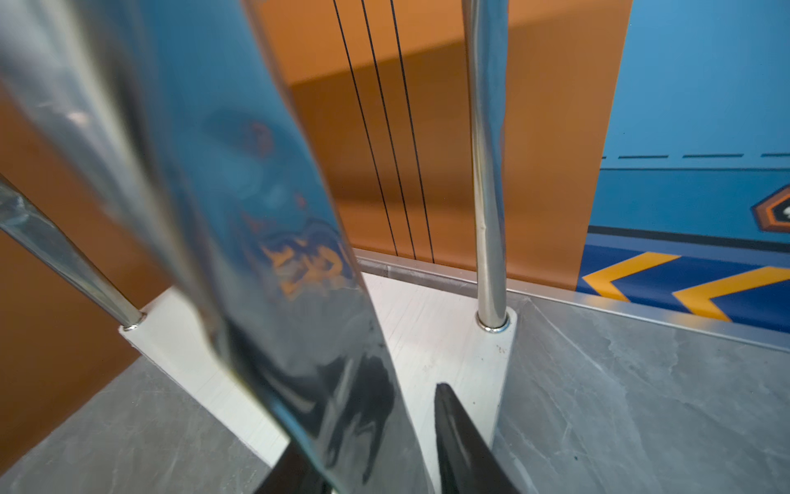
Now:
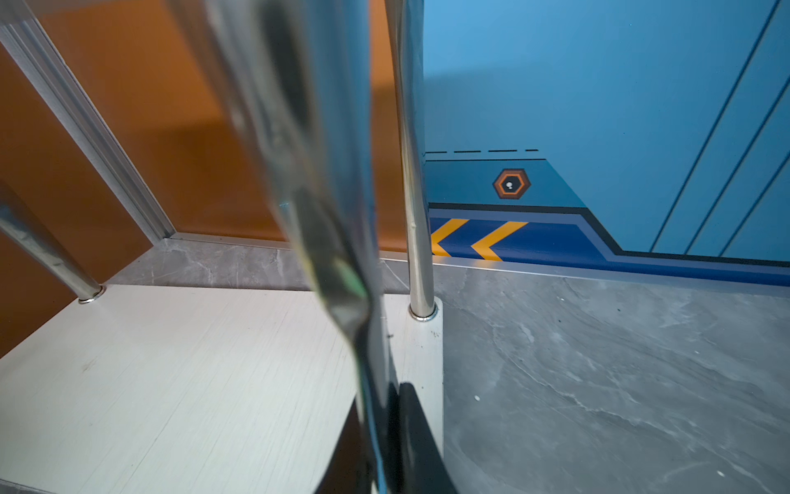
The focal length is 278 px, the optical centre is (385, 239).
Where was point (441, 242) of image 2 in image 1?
[616, 281]
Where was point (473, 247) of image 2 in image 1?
[676, 295]
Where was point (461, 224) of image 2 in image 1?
[663, 262]
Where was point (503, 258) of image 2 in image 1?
[733, 318]
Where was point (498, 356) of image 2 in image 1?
out of view
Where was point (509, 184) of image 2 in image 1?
[787, 210]
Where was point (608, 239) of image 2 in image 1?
out of view
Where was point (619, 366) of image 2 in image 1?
out of view
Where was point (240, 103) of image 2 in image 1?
moved
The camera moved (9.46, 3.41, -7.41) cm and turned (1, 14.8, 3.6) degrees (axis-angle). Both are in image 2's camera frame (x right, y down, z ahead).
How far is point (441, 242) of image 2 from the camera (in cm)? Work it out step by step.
In image 1: (616, 281)
Lens distortion: small
Corrected for the turn = (616, 281) rotated by (-1, -14.8, -3.6) degrees = (516, 269)
Shift in x = 516 − 441 = 75 px
Pixels from centre = 516 − 385 = 131 px
Depth = (focal length × move right − pixels from centre × move ahead) ÷ shift = (278 × 9.46 − 131 × (-7.41)) ÷ 75 = (2629.88 − (-970.71)) ÷ 75 = 3600.59 ÷ 75 = 48.0 cm
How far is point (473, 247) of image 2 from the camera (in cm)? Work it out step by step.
In image 1: (676, 295)
Lens distortion: small
Corrected for the turn = (676, 295) rotated by (-1, -14.8, -3.6) degrees = (558, 276)
Shift in x = 558 − 473 = 85 px
Pixels from centre = 558 − 385 = 173 px
Depth = (focal length × move right − pixels from centre × move ahead) ÷ shift = (278 × 9.46 − 173 × (-7.41)) ÷ 85 = (2629.88 − (-1281.93)) ÷ 85 = 3911.81 ÷ 85 = 46.0 cm
